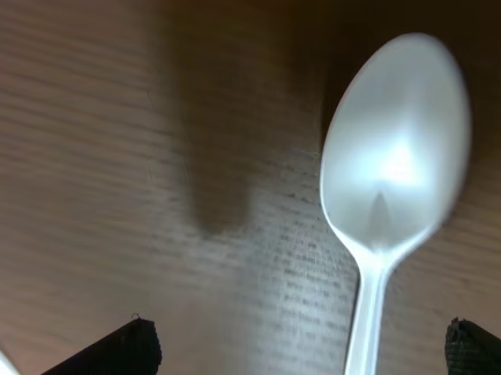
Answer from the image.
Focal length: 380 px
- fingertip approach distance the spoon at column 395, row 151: 0.022 m.
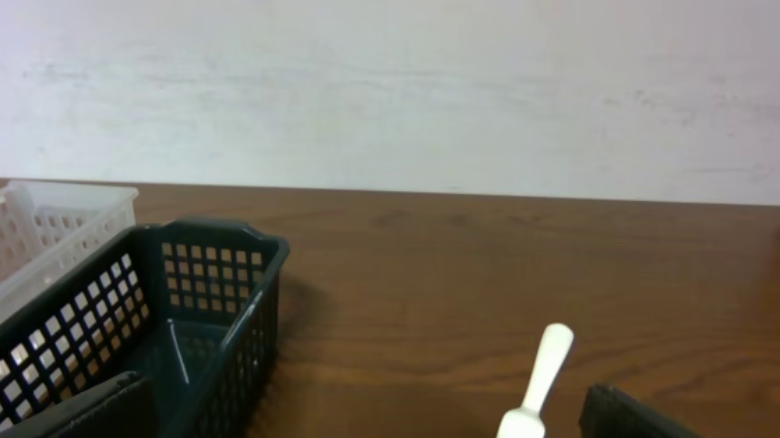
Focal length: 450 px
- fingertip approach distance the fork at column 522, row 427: 0.137 m.
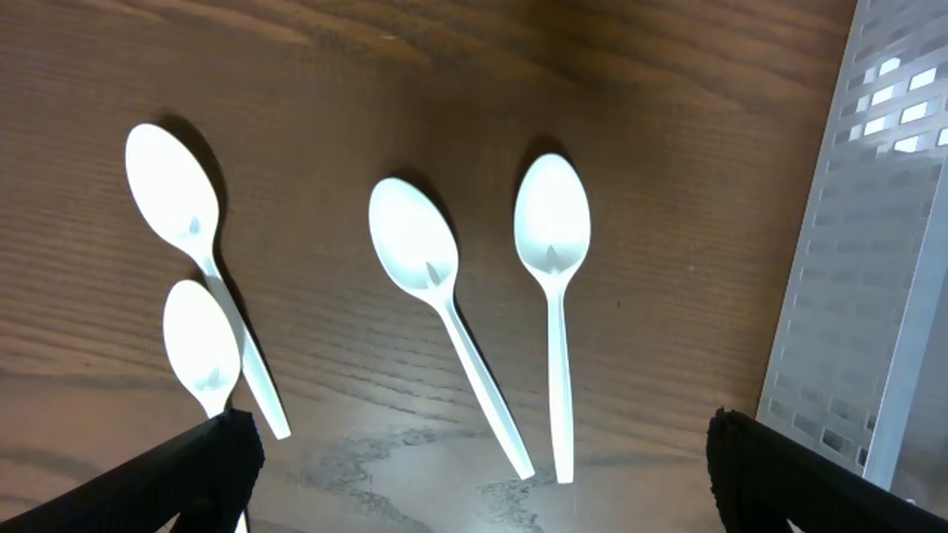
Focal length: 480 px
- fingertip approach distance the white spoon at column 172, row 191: 0.155 m.
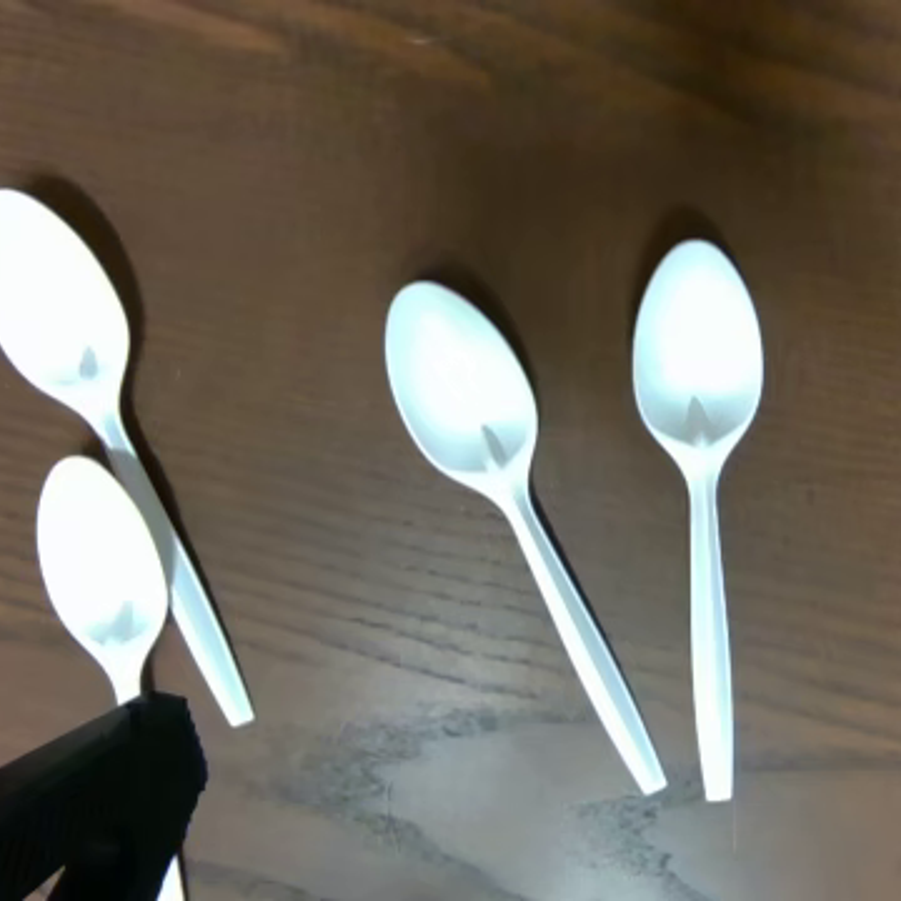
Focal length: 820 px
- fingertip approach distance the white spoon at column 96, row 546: 0.128 m.
